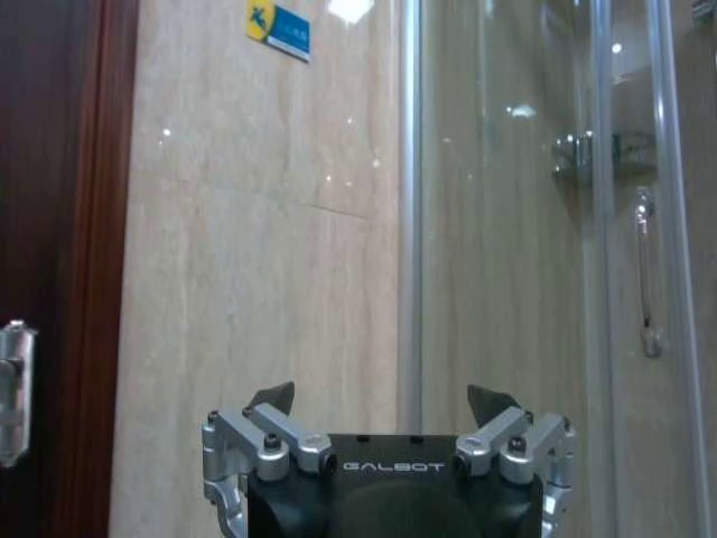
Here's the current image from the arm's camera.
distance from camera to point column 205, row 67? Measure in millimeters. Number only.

581

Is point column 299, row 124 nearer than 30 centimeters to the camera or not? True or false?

false

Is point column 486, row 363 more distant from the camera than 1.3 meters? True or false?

false

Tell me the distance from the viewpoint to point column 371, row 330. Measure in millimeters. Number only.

732

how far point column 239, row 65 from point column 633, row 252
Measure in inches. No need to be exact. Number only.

24

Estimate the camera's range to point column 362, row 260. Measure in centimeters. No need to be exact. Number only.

73

